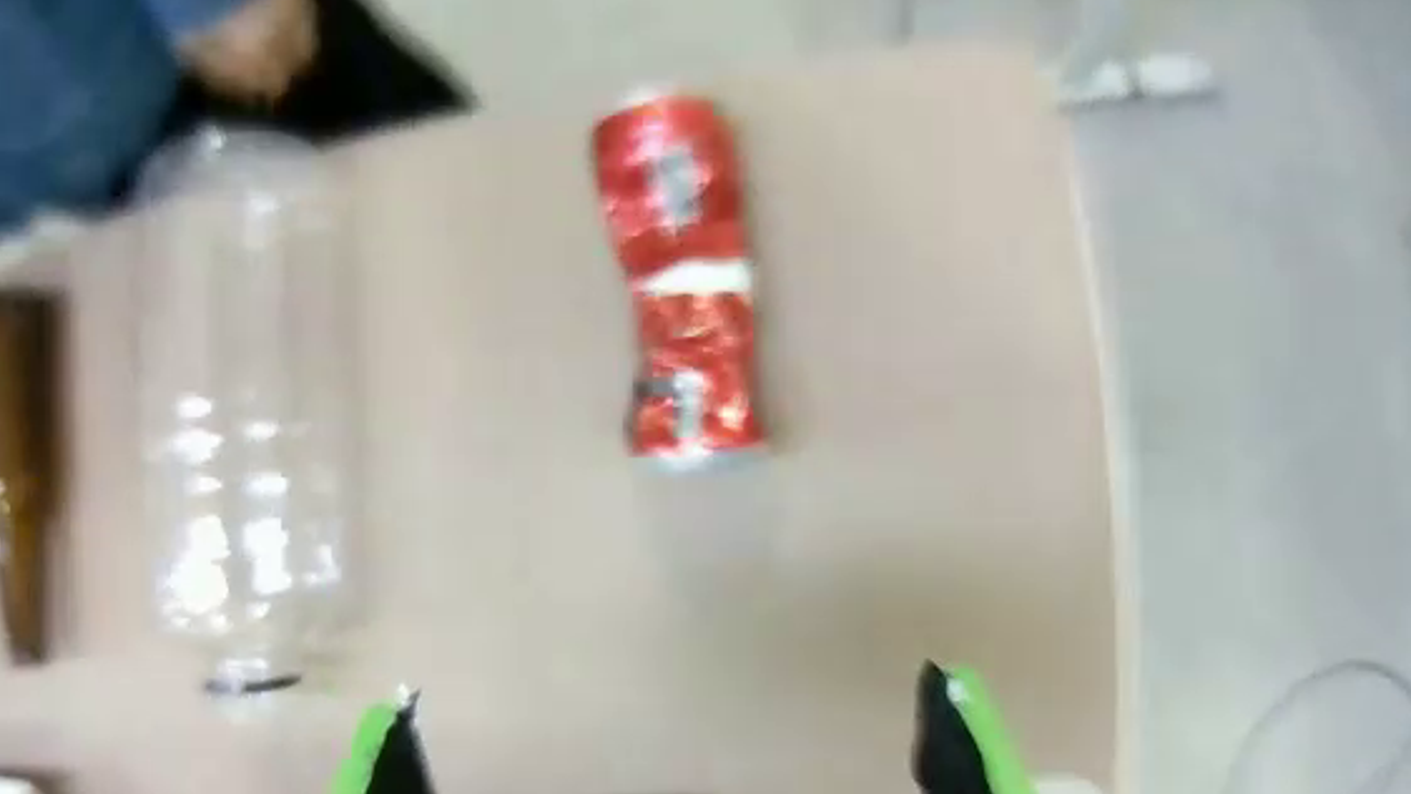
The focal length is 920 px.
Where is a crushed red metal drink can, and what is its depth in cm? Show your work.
Pixel: (669, 174)
Endpoints: (632, 286), (751, 271)
Apparent size = √((751 − 632)² + (286 − 271)²) = 120 px
True size ≈ 4.2 cm
Depth = focal length × true size / apparent size = 920 × 4.2 / 120 = 32.2 cm
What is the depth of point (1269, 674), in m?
1.046
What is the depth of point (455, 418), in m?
0.368
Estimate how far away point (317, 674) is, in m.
0.382
